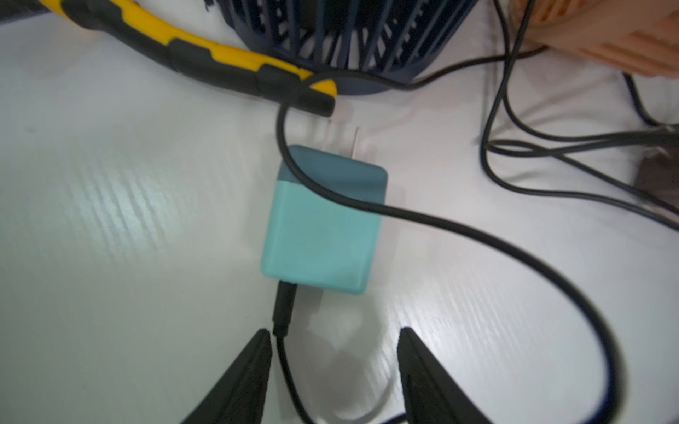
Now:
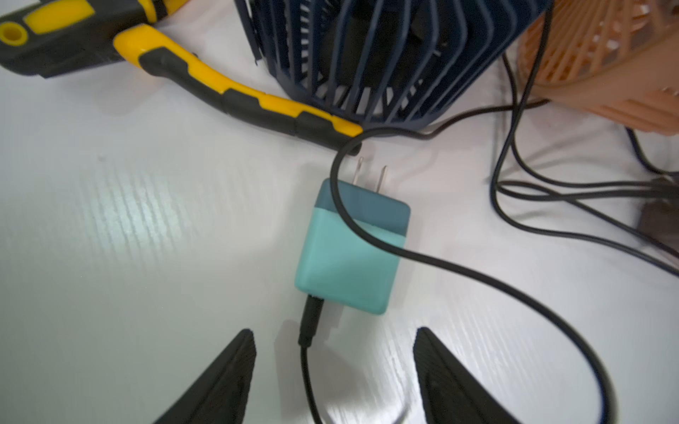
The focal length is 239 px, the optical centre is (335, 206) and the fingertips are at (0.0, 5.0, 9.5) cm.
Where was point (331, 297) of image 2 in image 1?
[303, 281]
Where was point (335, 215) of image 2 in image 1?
[299, 185]
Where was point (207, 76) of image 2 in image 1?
[147, 25]
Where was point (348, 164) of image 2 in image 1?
[319, 129]
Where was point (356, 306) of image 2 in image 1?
[332, 287]
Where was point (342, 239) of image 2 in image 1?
[310, 213]
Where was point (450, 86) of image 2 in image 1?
[429, 25]
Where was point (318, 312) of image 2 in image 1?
[292, 298]
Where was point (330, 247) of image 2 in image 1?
[297, 223]
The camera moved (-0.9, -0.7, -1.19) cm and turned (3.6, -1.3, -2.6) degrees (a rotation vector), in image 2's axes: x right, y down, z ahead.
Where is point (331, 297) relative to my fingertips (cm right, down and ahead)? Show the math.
Same point in image 1: (303, 281)
Lens distortion: small
With the camera's turn undone = (303, 281) rotated by (-3.6, 1.3, 2.6) degrees = (304, 296)
Parallax in x = 304 - 331 = -27 px
Pixels from centre = 304 - 335 = -31 px
Depth = (focal length * move right - pixels from centre * move ahead) / parallax = (239 * (-0.9) - (-31) * (-1.19)) / (-27) = (-215.1 - 36.89) / (-27) = -251.99 / (-27) = 9.3 cm
Right of the camera ~ -0.1 cm
Down from the camera ~ 3.3 cm
Offset = (right, down, depth) - fingertips = (-0.1, 3.3, 9.3) - (0.0, 5.0, 9.5) = (-0.1, -1.7, -0.2) cm
Between the fingers? maybe
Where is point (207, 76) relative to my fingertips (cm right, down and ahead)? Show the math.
Same point in image 1: (147, 25)
Lens distortion: small
With the camera's turn undone = (147, 25) rotated by (-3.6, 1.3, 2.6) degrees = (171, 43)
Parallax in x = 171 - 207 = -36 px
Pixels from centre = 171 - 335 = -164 px
Depth = (focal length * move right - pixels from centre * move ahead) / parallax = (239 * (-0.9) - (-164) * (-1.19)) / (-36) = (-215.1 - 195.16) / (-36) = -410.26 / (-36) = 11.4 cm
Right of the camera ~ -6.1 cm
Down from the camera ~ -5.8 cm
Offset = (right, down, depth) - fingertips = (-6.1, -5.8, 11.4) - (0.0, 5.0, 9.5) = (-6.1, -10.8, 1.9) cm
Between the fingers? no
